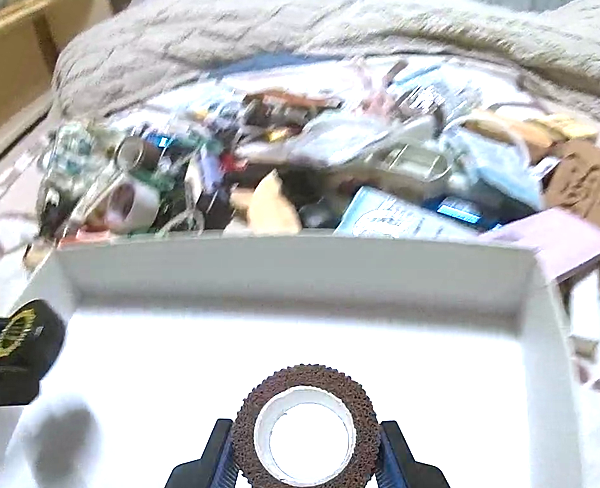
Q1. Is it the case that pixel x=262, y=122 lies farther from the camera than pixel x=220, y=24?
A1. Nope

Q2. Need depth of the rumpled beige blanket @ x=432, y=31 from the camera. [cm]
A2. 51.1

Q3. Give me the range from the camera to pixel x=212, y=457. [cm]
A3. 8.7

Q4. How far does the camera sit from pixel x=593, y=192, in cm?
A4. 23.7

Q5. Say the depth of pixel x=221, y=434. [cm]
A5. 9.8

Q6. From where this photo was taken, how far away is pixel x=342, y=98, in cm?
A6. 45.8

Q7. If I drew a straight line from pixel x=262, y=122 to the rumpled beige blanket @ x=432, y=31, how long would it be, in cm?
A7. 31.6

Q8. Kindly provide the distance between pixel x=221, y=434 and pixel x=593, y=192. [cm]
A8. 29.6

